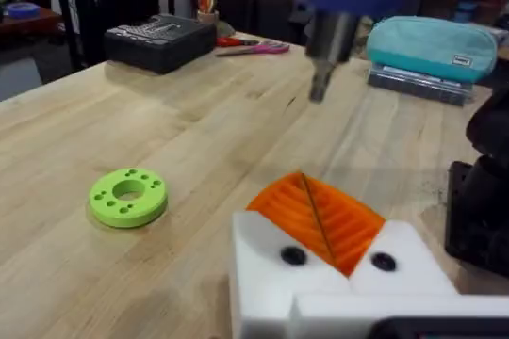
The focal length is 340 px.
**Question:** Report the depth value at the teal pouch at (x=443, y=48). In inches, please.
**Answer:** 27.1 inches.

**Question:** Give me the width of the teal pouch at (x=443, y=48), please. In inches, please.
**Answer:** 4.3 inches.

